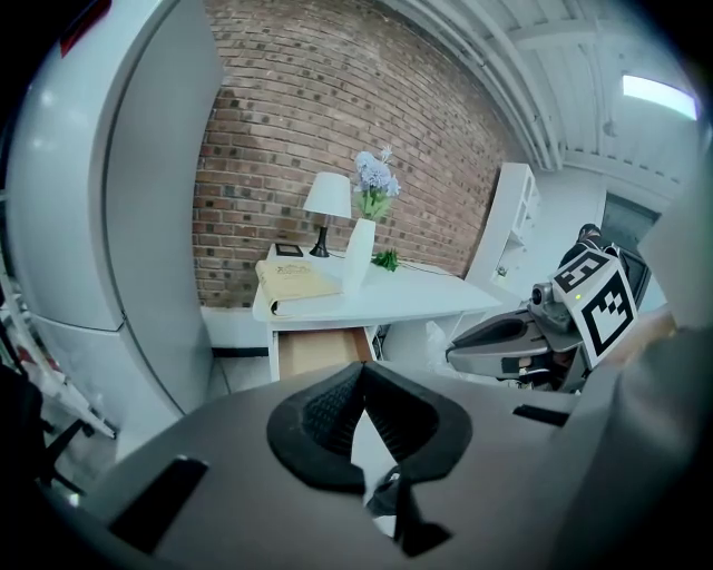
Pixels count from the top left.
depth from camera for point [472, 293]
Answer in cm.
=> approx. 87.3 centimetres
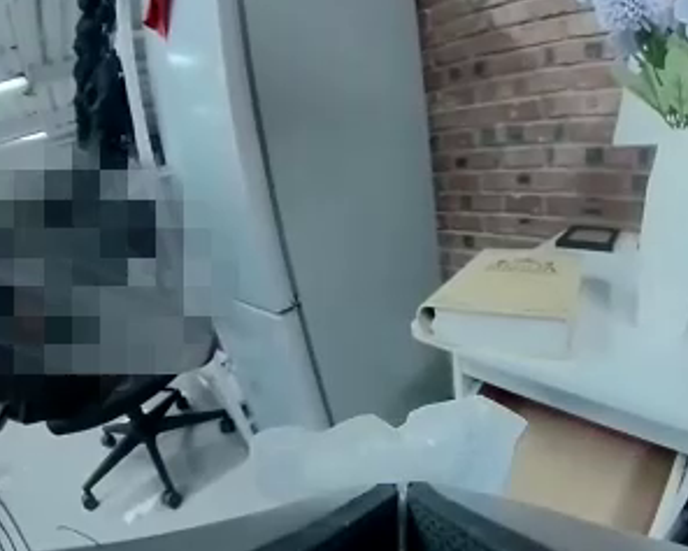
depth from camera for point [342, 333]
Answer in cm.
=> approx. 82.2 centimetres
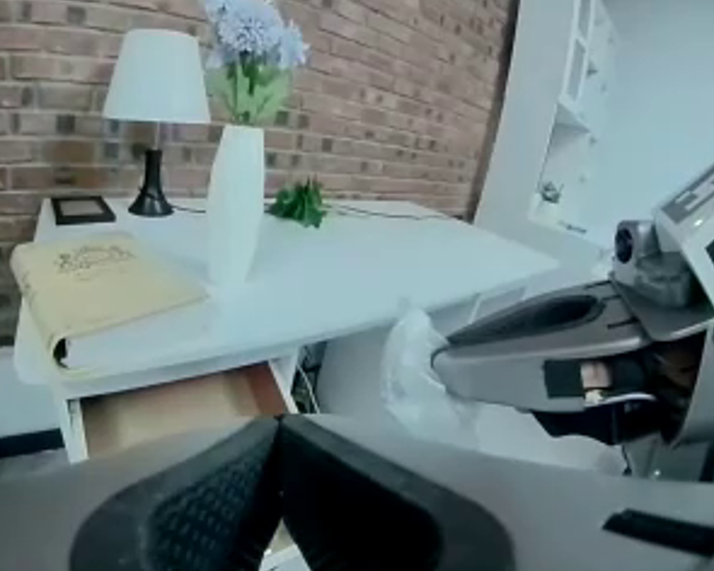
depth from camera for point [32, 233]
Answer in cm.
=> approx. 60.6 centimetres
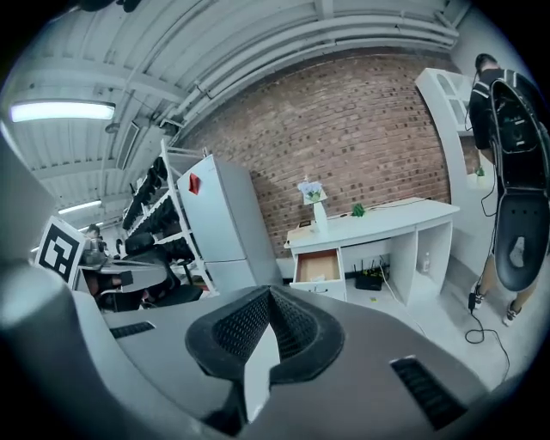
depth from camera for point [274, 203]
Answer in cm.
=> approx. 143.6 centimetres
